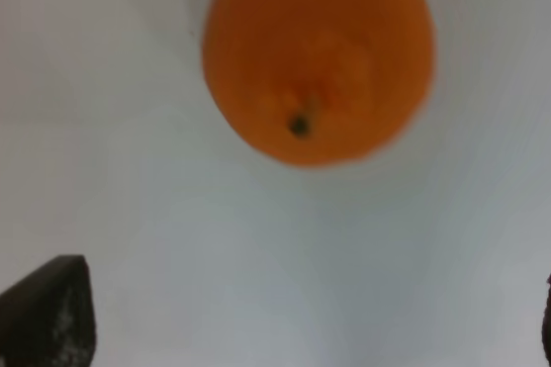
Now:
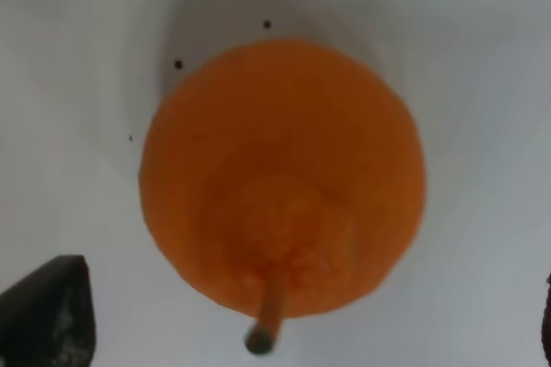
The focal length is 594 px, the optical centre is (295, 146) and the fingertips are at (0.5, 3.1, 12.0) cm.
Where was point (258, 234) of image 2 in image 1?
[297, 62]
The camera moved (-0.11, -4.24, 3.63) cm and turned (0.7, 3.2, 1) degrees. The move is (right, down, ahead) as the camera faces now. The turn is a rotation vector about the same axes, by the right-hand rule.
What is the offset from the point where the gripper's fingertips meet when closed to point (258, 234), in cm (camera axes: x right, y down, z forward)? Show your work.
Match in image 1: (297, 62)
Lens distortion: small
With the camera's turn undone = (297, 62) rotated by (-0.7, -3.2, -1) degrees = (262, 70)
Parallax in y = 70 - 234 = -164 px
Pixels from centre = 70 - 146 = -76 px
Depth = (focal length * move down - pixels from centre * move ahead) / parallax = (594 * (-4.24) - (-76) * 3.63) / (-164) = (-2518.56 - (-275.88)) / (-164) = -2242.68 / (-164) = 13.7 cm
Right of the camera = (x - centre x) * depth / focal length = (258 - 295) * 13.7 / 594 = -0.9 cm
Down from the camera = (y - centre y) * depth / focal length = (234 - 146) * 13.7 / 594 = 2.0 cm
From the fingertips = (right, down, depth) - fingertips = (-0.9, 2.0, 13.7) - (0.5, 3.1, 12.0) = (-1.4, -1.1, 1.7) cm
Between the fingers? no
